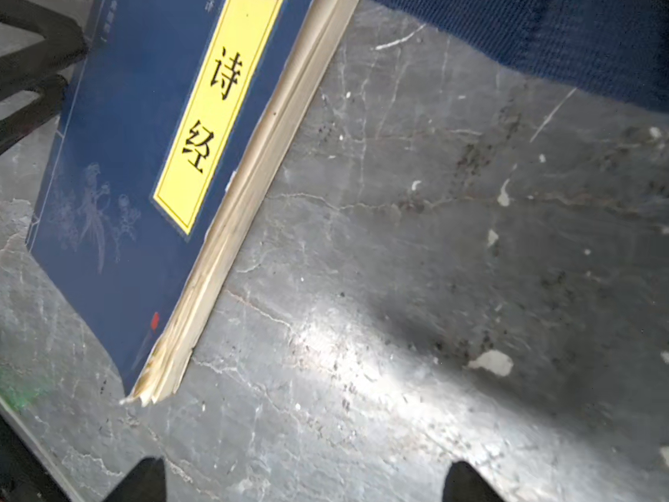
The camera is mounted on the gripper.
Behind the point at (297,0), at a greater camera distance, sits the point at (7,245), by 0.11 m.
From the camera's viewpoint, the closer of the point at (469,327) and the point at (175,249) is the point at (469,327).
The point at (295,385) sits 0.16 m from the camera.
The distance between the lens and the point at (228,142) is 0.15 m.
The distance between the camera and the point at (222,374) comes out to 0.18 m.
